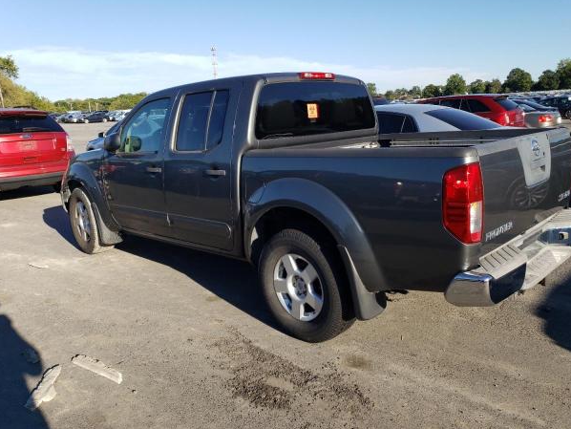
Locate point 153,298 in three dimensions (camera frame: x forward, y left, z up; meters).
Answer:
(4.58, 1.26, -0.80)

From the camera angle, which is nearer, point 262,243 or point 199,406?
point 199,406

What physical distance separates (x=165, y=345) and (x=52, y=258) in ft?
9.97

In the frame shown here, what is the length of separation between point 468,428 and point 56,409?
2388mm

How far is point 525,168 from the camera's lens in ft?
10.2

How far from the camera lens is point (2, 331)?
4.03m

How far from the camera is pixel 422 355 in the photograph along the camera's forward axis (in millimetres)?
3316

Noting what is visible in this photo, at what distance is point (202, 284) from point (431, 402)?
2703 millimetres

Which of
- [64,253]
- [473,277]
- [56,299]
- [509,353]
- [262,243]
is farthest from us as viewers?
[64,253]

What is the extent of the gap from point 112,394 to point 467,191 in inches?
97.9

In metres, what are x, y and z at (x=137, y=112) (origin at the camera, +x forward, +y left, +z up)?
(4.96, 1.53, 1.05)

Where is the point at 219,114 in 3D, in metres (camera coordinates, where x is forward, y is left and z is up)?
(4.07, 0.56, 0.85)

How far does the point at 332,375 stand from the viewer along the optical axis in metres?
3.14

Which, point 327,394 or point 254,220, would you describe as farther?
point 254,220

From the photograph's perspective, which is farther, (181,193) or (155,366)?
(181,193)

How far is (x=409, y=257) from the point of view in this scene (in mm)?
2907

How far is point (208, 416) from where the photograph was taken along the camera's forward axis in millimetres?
2788

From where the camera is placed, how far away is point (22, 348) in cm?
370

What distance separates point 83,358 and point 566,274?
4269 mm

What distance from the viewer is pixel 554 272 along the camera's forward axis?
4620 millimetres

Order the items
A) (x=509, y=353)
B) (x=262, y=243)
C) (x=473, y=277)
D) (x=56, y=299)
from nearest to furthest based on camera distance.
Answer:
(x=473, y=277) → (x=509, y=353) → (x=262, y=243) → (x=56, y=299)

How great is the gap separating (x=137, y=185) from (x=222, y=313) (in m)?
1.66

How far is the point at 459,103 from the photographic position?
1217 centimetres
